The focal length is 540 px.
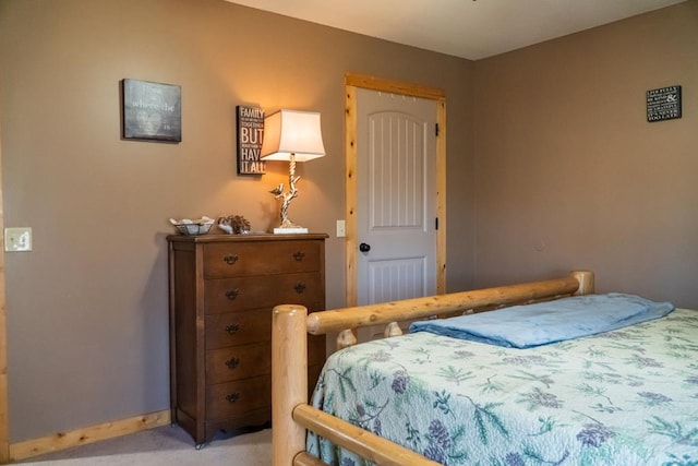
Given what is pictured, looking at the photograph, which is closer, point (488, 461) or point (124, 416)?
point (488, 461)

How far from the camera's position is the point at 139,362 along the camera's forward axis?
2.90 metres

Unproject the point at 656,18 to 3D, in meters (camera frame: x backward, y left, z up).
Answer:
(-3.31, -1.88, 1.32)

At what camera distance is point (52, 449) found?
2.63 m

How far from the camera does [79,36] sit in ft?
8.83

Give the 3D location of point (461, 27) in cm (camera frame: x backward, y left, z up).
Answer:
(-361, -76, 137)

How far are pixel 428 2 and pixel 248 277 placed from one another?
74.8 inches

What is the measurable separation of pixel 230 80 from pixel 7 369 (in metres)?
1.89

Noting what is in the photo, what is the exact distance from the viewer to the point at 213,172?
10.2 feet

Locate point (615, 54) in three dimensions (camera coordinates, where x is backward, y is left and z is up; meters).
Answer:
(-3.52, -1.74, 1.16)

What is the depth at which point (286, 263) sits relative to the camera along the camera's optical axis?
114 inches

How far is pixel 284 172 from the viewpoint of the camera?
338 centimetres

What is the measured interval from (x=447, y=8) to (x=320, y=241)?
1.61m

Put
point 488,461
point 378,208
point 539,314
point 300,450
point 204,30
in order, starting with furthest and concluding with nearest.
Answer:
1. point 378,208
2. point 204,30
3. point 539,314
4. point 300,450
5. point 488,461

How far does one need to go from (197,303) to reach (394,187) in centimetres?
182

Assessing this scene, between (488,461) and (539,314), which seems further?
(539,314)

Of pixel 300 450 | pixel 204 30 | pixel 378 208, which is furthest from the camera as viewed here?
pixel 378 208

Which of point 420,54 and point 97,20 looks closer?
point 97,20

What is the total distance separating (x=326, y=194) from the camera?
358 centimetres

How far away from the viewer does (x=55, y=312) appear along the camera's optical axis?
2.65 metres

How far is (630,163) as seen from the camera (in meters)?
3.46

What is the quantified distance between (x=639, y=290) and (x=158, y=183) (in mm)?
2991

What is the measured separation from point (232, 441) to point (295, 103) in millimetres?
2014
